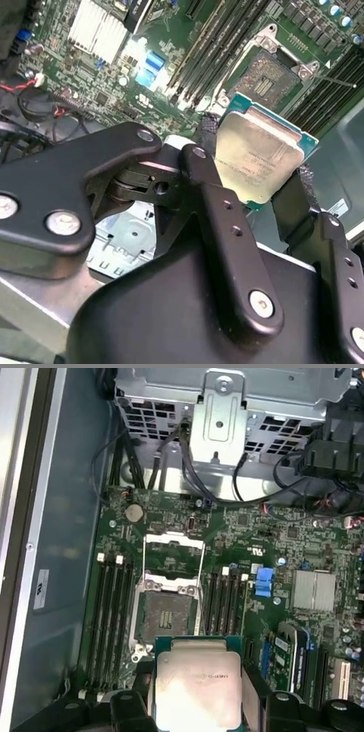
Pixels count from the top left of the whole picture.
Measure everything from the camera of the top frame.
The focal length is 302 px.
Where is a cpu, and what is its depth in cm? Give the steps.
Position in the image: (259, 158)
Edge pixels: (217, 132), (289, 177)
Span in pixels = √((289 − 217)² + (177 − 132)²) = 85 px
True span ≈ 4.2 cm
Depth = focal length × true span ÷ span in pixels = 302 × 4.2 ÷ 85 = 14.9 cm
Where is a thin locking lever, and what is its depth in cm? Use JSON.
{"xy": [340, 81], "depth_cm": 30.3}
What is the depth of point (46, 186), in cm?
6.6
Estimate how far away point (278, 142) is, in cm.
13.7
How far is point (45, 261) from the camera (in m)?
0.057
